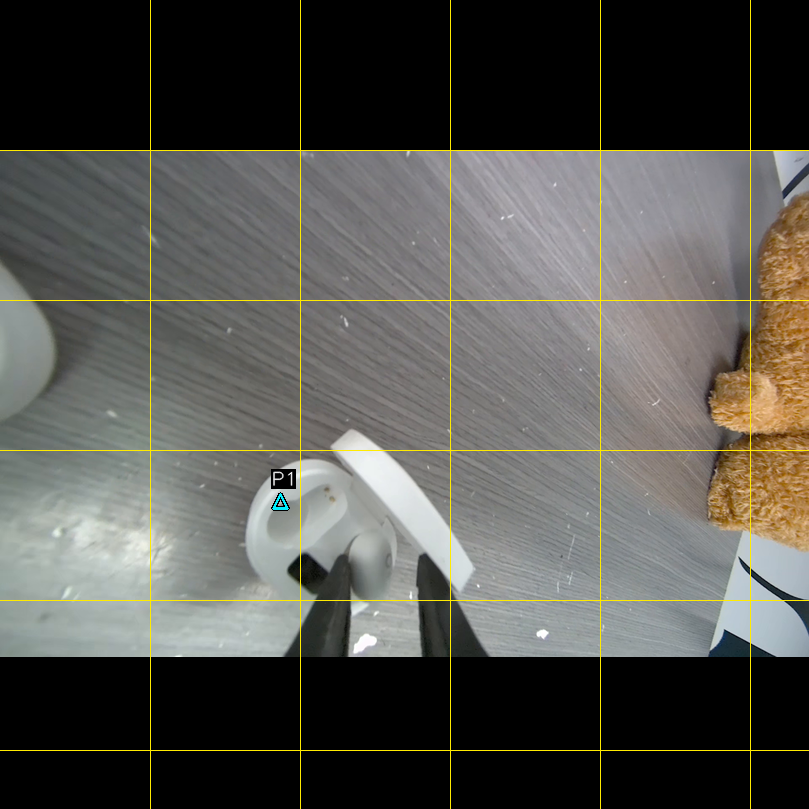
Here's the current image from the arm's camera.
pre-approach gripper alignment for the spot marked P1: Left: 1.3 inches / up: 0.8 inches.
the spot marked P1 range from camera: 3.6 inches.
